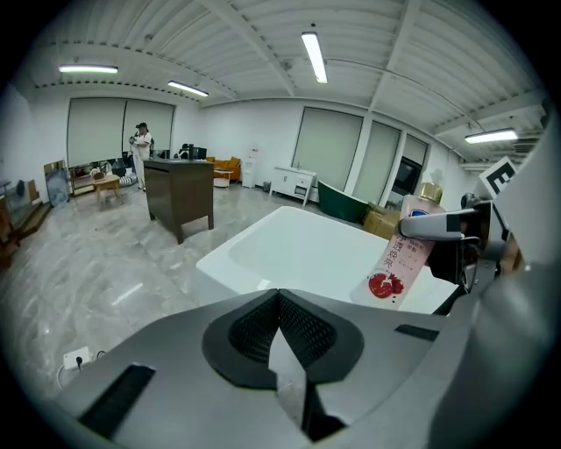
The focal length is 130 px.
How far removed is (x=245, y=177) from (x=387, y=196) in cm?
384.1

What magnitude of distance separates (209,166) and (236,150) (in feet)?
10.901

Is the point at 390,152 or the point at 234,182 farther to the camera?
the point at 234,182

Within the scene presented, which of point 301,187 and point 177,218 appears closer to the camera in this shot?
point 177,218

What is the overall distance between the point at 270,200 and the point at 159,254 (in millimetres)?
2393

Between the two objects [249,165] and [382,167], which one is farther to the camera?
[249,165]

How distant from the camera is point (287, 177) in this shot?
3.036m

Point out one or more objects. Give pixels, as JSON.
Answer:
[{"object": "bottle", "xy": [402, 264]}]

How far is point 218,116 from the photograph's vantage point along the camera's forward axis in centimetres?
348.2

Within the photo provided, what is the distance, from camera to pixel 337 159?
2950 millimetres

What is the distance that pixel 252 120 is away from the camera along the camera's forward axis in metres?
3.241

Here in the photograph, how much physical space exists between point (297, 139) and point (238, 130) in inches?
74.50

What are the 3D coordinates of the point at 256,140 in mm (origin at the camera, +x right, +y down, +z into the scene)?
(-589, -2546, 3434)

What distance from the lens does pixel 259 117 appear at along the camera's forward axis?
124.02 inches

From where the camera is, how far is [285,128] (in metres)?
3.060

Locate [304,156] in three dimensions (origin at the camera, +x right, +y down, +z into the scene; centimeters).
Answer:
(74.3, -189.3, 321.9)

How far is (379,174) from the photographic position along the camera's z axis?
2.669 meters

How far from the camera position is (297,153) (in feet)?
10.670
